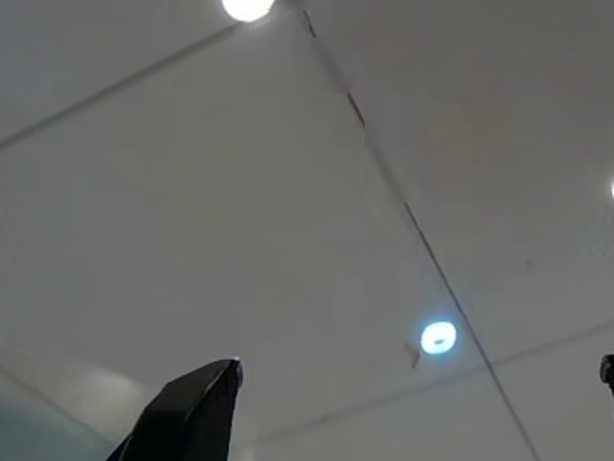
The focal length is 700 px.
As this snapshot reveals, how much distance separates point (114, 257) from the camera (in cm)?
83.3

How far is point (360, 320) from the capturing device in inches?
34.95

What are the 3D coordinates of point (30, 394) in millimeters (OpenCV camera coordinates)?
(-376, 225, 969)

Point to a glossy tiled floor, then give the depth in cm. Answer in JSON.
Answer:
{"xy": [331, 150], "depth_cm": 76.0}

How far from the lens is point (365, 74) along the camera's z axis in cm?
70.8

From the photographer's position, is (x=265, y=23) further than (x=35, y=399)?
No

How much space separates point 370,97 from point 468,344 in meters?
0.384

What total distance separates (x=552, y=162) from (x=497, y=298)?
19.4 cm

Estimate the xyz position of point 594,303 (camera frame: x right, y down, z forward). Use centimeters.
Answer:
(37.8, 9.6, 88.2)

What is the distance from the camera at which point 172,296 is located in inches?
33.92

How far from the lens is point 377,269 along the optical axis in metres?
0.843

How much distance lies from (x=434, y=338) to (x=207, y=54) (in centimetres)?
46.1

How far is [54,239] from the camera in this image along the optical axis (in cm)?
82.3

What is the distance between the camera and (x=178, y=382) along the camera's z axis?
0.098 m

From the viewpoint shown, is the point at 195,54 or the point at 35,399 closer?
the point at 195,54

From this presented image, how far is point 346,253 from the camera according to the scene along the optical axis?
83.0 centimetres

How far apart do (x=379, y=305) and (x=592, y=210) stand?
0.928ft
